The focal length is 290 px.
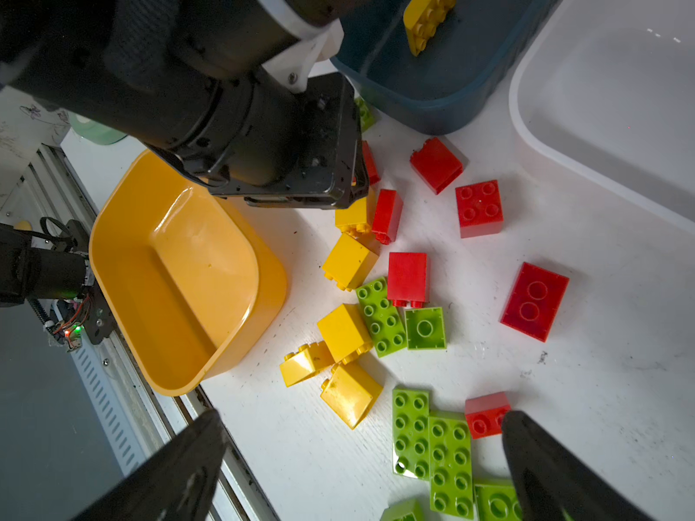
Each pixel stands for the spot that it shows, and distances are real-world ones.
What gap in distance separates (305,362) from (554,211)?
0.793 ft

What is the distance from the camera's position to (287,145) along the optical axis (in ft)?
0.563

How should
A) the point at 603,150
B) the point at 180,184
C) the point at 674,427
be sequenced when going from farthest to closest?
the point at 180,184
the point at 603,150
the point at 674,427

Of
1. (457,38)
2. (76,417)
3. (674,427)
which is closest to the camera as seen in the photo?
(674,427)

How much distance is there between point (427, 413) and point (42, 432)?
557mm

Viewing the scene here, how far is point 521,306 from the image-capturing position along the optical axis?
21.9cm

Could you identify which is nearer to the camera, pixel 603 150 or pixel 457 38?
pixel 603 150

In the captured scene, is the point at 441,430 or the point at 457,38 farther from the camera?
the point at 457,38

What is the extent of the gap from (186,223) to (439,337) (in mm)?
338

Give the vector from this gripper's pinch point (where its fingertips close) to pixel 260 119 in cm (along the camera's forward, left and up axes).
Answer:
(5.9, 4.8, 11.9)

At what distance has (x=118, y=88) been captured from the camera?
4.30 inches

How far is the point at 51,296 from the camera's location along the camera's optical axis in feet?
1.309

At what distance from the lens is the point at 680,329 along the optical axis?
0.201m

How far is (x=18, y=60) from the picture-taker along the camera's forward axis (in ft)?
0.303

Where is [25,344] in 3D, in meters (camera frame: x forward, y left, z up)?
(0.482, 0.516, -0.125)

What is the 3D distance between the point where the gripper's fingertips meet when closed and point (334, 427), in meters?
0.210

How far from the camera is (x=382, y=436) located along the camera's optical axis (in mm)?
264

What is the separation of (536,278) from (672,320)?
93 mm

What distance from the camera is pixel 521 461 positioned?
8.7cm

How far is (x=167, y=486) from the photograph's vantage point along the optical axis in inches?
2.83

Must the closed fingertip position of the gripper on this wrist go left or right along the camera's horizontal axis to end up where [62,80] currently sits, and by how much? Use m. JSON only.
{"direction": "left", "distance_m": 0.098}

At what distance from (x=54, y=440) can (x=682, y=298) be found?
2.373 ft

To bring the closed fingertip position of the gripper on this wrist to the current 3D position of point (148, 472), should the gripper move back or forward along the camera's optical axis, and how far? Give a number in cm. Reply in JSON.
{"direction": "back", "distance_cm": 2.5}

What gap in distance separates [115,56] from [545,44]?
0.262 metres

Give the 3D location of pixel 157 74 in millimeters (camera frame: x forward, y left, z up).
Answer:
(109, 70, 64)

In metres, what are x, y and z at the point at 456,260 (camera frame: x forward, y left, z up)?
(0.262, -0.099, 0.000)

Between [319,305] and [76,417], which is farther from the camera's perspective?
[76,417]
